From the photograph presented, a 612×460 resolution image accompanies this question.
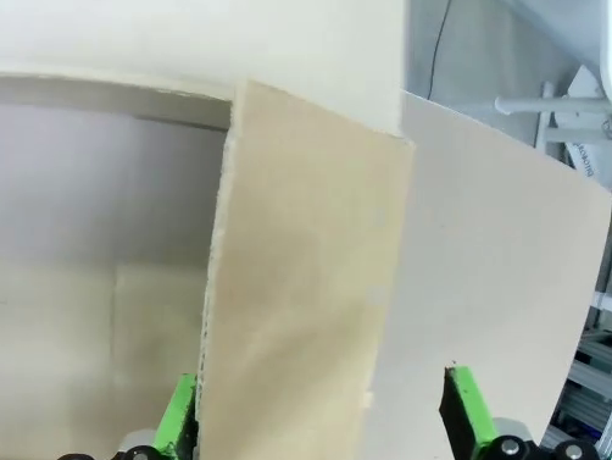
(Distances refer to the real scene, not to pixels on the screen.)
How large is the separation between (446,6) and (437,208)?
1257 mm

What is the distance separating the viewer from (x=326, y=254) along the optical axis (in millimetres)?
177

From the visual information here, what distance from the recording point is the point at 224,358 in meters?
0.148

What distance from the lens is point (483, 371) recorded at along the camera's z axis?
41.5cm

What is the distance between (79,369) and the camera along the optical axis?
0.255 metres

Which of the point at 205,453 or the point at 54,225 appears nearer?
the point at 205,453

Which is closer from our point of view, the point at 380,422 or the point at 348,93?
the point at 348,93

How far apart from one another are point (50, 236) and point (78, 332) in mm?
64

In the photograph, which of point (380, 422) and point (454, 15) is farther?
point (454, 15)

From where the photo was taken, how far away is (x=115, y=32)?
0.153m

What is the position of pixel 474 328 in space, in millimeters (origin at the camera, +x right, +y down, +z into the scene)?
(162, 93, 396)

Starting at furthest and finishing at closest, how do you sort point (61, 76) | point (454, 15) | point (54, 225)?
point (454, 15) > point (54, 225) > point (61, 76)

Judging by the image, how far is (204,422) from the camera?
0.145 metres

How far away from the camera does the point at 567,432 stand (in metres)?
1.560

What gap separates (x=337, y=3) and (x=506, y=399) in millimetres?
447

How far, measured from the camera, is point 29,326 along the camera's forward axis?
0.238 metres

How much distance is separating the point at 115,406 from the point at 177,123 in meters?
0.193

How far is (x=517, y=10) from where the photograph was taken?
1442 millimetres

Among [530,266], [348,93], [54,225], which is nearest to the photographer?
[348,93]

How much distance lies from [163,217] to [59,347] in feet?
0.361

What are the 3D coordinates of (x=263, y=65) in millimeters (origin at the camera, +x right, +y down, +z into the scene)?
(-18, -71, 181)

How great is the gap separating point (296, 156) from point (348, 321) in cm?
8.1

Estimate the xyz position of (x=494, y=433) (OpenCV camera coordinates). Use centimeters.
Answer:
(4.9, 5.2, 9.8)
